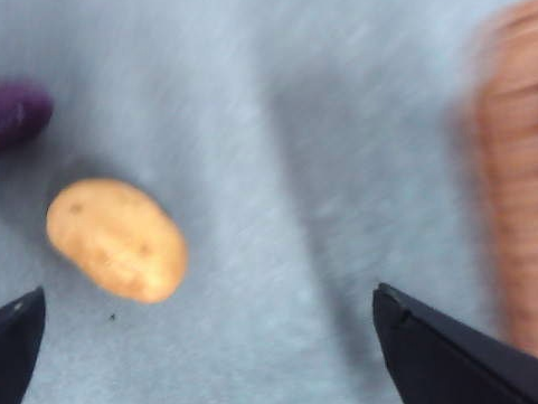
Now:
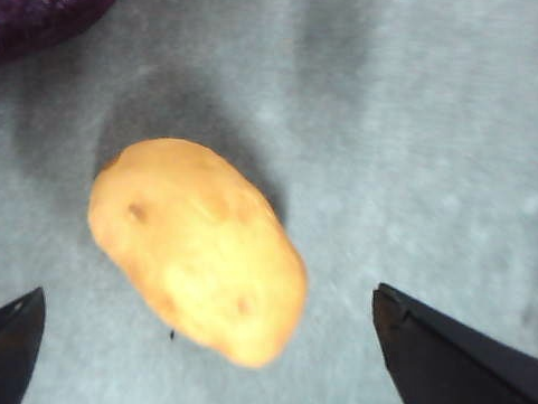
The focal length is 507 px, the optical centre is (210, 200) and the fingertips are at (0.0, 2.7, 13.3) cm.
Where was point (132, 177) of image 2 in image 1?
[71, 194]
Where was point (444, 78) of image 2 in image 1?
[246, 148]
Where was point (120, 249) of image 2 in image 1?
[69, 233]
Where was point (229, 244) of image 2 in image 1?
[131, 214]
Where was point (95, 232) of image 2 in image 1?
[52, 231]
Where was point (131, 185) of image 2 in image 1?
[71, 197]
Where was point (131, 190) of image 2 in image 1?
[71, 199]
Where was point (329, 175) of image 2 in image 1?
[194, 205]
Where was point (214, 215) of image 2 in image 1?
[121, 201]
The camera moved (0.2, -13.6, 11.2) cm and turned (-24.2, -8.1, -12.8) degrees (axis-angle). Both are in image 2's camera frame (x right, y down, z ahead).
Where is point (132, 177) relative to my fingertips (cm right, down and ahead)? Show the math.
Match in image 1: (71, 194)
Lens distortion: small
Without the rotation = (71, 194) rotated by (24.2, 8.1, 12.8) degrees = (166, -57)
Parallax in y = -57 - 177 = -234 px
Pixels from centre = -57 - 200 = -257 px
Depth = (focal length * move down - pixels from centre * move ahead) / parallax = (507 * (-13.6) - (-257) * 11.2) / (-234) = (-6895.2 - (-2878.4)) / (-234) = -4016.8 / (-234) = 17.2 cm
Right of the camera = (x - centre x) * depth / focal length = (132 - 210) * 17.2 / 507 = -2.6 cm
Down from the camera = (y - centre y) * depth / focal length = (177 - 200) * 17.2 / 507 = -0.8 cm
From the fingertips = (right, down, depth) - fingertips = (-2.6, -0.8, 17.2) - (0.0, 2.7, 13.3) = (-2.6, -3.5, 3.9) cm
Would closing now pinch that exact spot? no
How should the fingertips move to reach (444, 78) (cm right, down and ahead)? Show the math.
Match in image 1: (246, 148)
Lens distortion: small
Without the rotation = (246, 148) rotated by (24.2, 8.1, 12.8) degrees = (370, -75)
Parallax in y = -75 - 78 = -153 px
Pixels from centre = -75 - 200 = -275 px
Depth = (focal length * move down - pixels from centre * move ahead) / parallax = (507 * (-13.6) - (-275) * 11.2) / (-153) = (-6895.2 - (-3080)) / (-153) = -3815.2 / (-153) = 24.9 cm
Right of the camera ~ 11.4 cm
Down from the camera ~ -5.9 cm
From the fingertips = (right, down, depth) - fingertips = (11.4, -5.9, 24.9) - (0.0, 2.7, 13.3) = (11.4, -8.6, 11.6) cm
Would closing now pinch that exact spot? no
